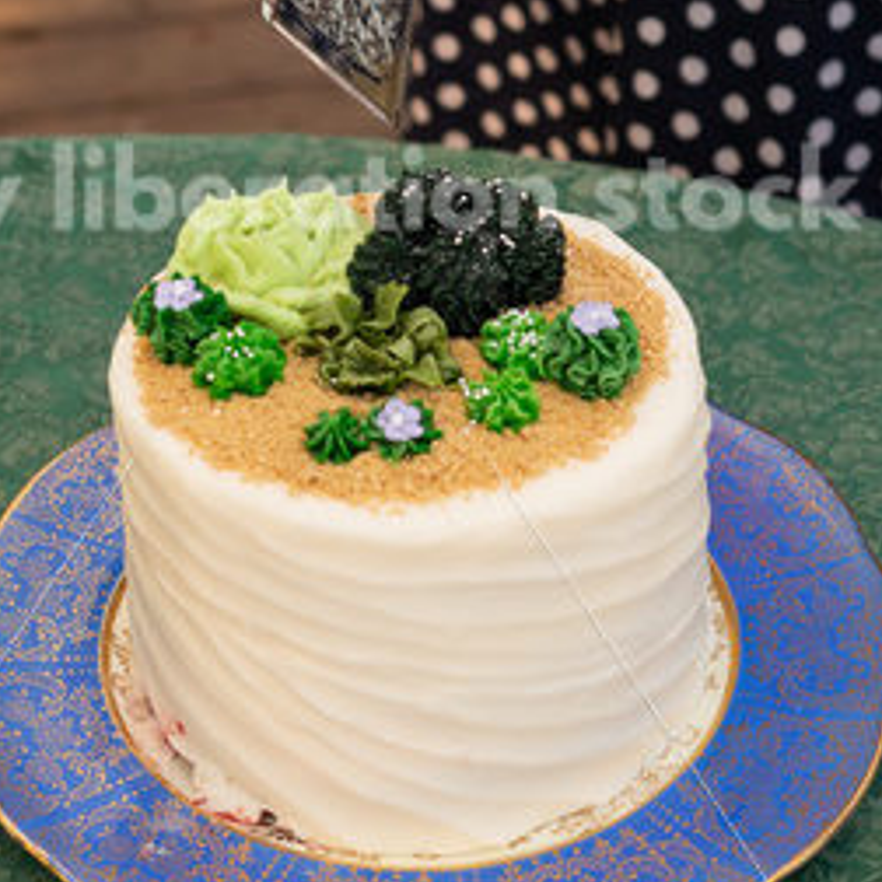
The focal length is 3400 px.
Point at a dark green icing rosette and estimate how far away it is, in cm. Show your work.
Location: (460, 246)
Edge pixels: (365, 239), (561, 257)
Apparent size = sqrt((561 - 365)**2 + (257 - 239)**2) = 197 px
Physical size ~ 5.6 cm
Depth = focal length * physical size / apparent size = 3400 * 5.6 / 197 = 96.6 cm
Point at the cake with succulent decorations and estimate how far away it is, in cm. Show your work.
Location: (411, 512)
Edge pixels: (355, 197), (474, 848)
Apparent size = sqrt((474 - 355)**2 + (848 - 197)**2) = 662 px
Physical size ~ 18.1 cm
Depth = focal length * physical size / apparent size = 3400 * 18.1 / 662 = 93.0 cm
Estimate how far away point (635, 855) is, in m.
0.91
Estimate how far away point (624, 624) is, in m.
0.93
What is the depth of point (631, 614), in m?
0.93
